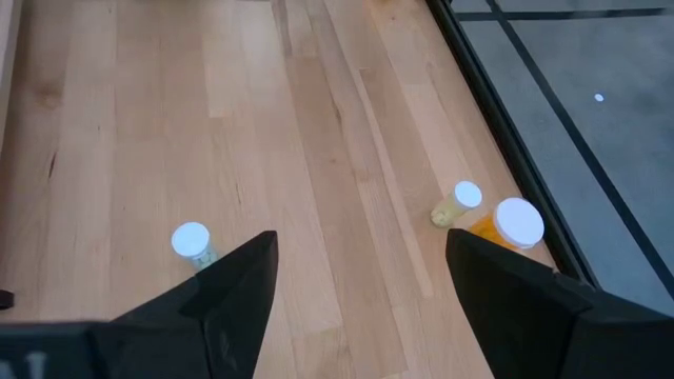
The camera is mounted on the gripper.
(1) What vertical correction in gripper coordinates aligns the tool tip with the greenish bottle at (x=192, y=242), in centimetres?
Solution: Move the gripper 7.1 centimeters down.
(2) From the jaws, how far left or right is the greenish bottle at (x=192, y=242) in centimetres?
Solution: I'd say 12.0 centimeters to the left.
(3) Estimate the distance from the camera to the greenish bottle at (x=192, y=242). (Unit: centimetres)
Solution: Roughly 25.2 centimeters from the viewpoint.
